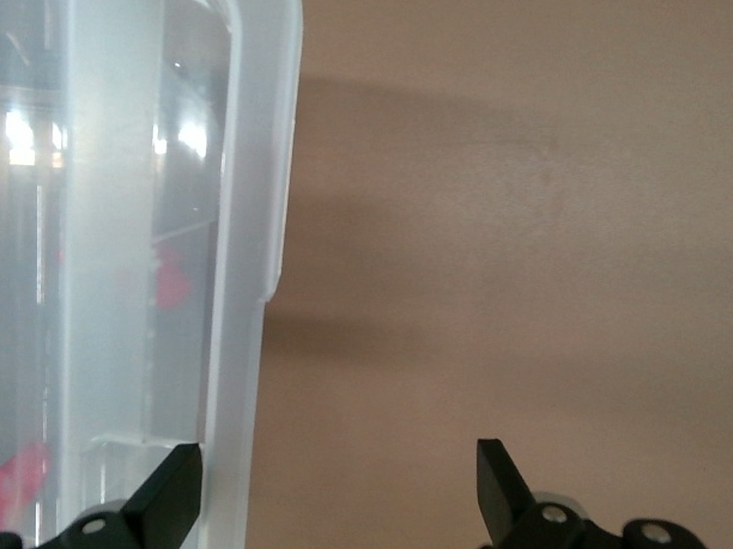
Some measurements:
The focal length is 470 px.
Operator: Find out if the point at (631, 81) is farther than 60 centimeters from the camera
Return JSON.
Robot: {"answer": false}
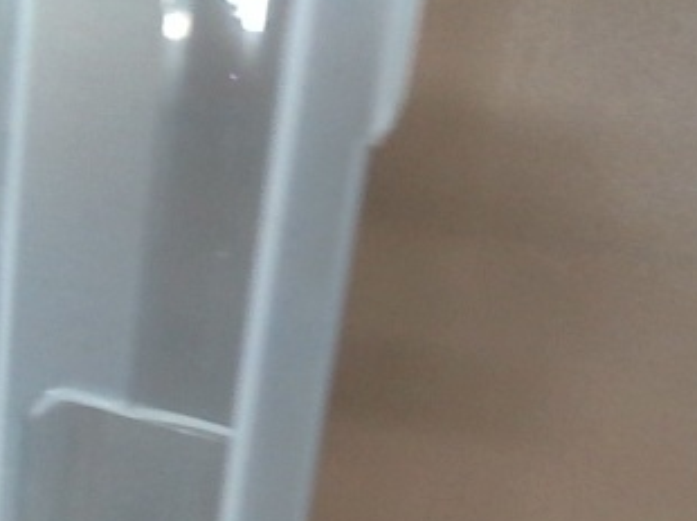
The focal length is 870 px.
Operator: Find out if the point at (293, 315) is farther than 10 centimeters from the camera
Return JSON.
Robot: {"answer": true}
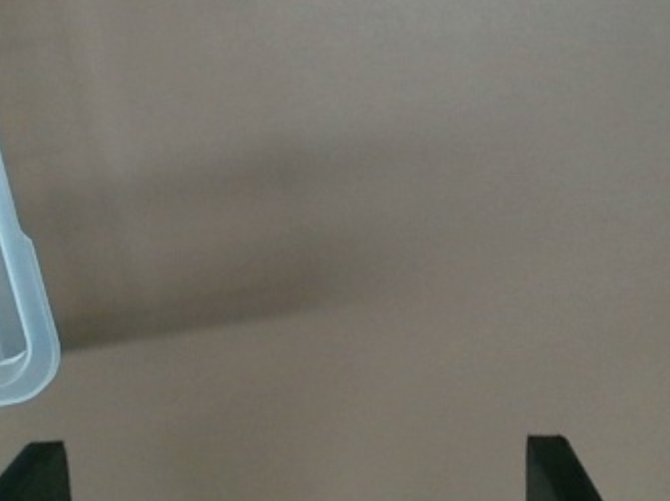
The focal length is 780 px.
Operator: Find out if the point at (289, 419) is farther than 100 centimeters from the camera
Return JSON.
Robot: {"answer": false}
